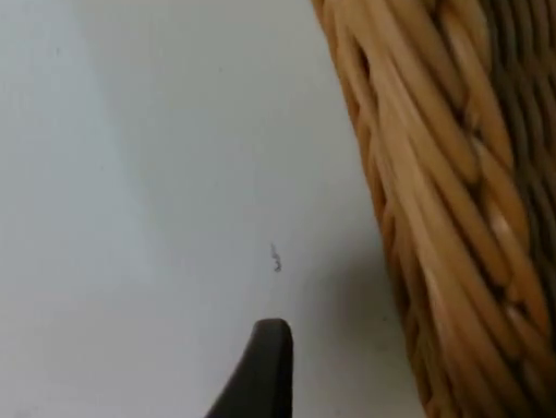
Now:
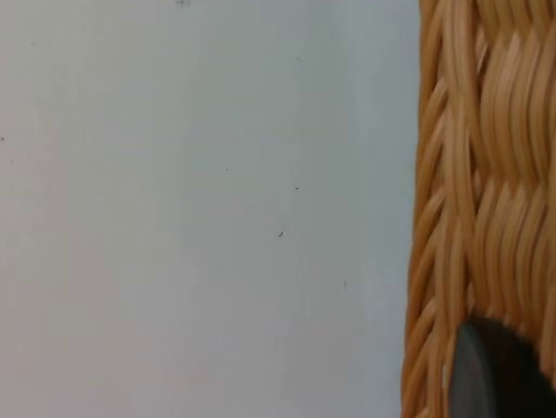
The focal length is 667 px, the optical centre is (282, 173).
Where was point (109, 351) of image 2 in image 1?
out of view
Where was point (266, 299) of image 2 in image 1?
out of view
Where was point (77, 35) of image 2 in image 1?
out of view
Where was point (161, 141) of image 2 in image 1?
out of view
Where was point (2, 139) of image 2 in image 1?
out of view
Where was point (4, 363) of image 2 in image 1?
out of view
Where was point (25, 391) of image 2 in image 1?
out of view
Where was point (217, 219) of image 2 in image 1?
out of view
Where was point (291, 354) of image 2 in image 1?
out of view
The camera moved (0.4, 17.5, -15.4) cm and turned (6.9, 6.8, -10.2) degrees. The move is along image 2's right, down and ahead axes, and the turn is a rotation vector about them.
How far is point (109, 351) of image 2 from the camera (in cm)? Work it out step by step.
Same point in image 1: out of view, so can't triangulate
Depth by eye ~ 29.3 cm
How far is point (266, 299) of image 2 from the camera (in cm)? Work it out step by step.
Same point in image 1: out of view, so can't triangulate
Depth by eye ~ 33.1 cm
